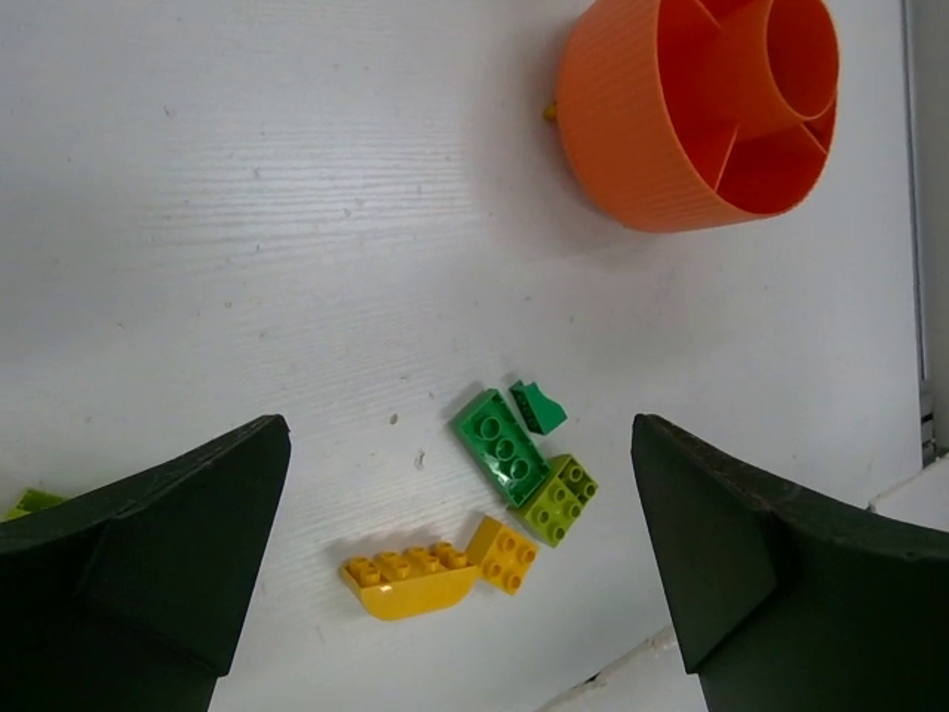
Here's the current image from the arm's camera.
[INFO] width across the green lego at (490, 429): 3.3 cm
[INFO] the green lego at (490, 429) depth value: 32.5 cm
